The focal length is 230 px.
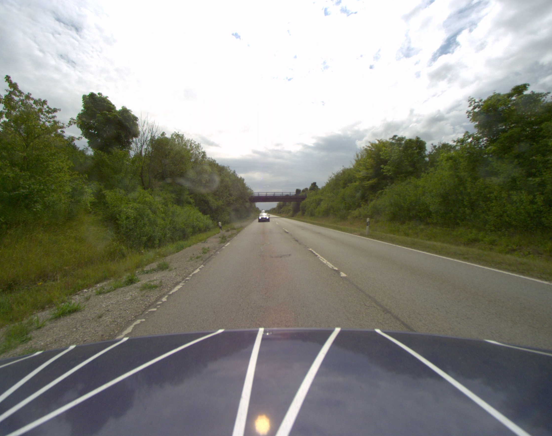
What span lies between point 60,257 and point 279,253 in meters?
7.18

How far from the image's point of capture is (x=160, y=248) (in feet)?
34.9

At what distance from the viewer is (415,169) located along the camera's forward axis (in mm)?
23531

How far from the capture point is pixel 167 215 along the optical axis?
12.7 metres

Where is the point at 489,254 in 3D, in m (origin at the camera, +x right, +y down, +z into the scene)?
(8.26, 1.42, 9.38)

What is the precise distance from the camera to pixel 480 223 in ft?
38.1

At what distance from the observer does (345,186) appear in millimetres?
37221

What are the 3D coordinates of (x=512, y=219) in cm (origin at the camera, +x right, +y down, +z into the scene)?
(945, 4, 972)

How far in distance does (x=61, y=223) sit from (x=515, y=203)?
1718 centimetres

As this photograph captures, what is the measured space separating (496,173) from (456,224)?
2.86m

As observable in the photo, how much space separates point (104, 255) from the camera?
24.3 feet

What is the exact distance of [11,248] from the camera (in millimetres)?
5705

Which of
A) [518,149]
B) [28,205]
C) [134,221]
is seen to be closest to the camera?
[28,205]

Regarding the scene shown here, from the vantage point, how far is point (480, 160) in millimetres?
12364

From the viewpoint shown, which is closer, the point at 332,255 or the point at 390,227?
the point at 332,255

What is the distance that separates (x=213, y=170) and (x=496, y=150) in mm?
28010

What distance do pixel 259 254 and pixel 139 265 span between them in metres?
4.18

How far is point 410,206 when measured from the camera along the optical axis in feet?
51.4

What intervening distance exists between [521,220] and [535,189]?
1.27 metres

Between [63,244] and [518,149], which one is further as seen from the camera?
[518,149]

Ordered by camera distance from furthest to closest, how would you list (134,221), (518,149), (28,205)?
(518,149), (134,221), (28,205)

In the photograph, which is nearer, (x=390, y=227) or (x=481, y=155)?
(x=481, y=155)

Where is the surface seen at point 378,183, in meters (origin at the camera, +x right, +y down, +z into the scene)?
(11.45, -3.92, 26.39)
